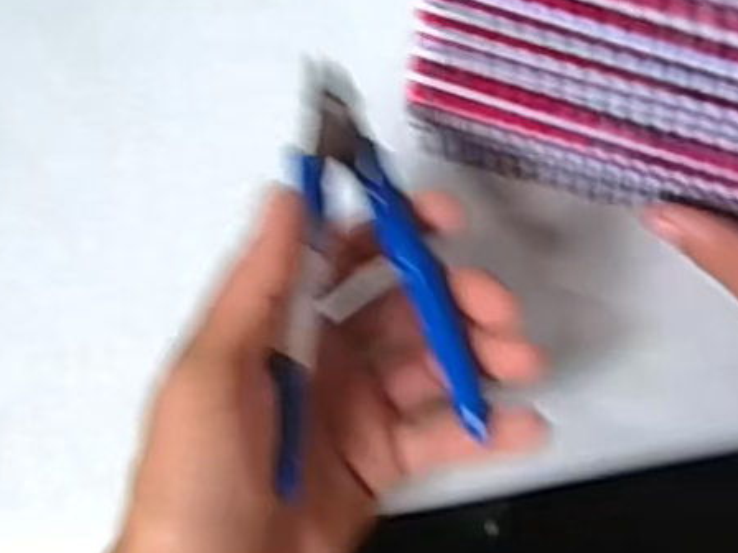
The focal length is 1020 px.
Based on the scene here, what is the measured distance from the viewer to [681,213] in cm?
31.3

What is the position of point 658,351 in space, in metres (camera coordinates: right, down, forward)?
(0.095, 0.025, 0.336)

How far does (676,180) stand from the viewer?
30.4 cm

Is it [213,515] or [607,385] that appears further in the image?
[607,385]

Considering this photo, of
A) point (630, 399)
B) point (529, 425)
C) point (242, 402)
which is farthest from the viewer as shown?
point (630, 399)

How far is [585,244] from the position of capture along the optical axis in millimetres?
341

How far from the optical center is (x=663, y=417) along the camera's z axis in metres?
0.334

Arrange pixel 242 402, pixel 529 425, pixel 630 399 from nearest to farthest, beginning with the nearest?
pixel 242 402 < pixel 529 425 < pixel 630 399

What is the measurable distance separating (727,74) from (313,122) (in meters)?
0.119

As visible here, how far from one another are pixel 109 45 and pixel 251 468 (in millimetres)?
181

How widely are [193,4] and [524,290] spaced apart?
15.7cm

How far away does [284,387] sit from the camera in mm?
272

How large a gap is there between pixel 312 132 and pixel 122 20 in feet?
0.364

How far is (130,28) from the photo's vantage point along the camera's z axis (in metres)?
0.369

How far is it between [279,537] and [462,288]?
0.285 ft

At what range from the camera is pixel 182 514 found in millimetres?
263

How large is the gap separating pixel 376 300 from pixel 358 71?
0.301ft

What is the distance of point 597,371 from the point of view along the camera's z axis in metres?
0.336

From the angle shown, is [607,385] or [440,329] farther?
[607,385]

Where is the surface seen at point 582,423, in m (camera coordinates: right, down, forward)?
(0.070, 0.048, 0.334)

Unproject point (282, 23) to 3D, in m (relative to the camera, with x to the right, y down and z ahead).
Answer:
(-0.031, -0.089, 0.360)

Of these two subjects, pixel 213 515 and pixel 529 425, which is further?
pixel 529 425

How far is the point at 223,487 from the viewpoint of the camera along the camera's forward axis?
26.2 centimetres
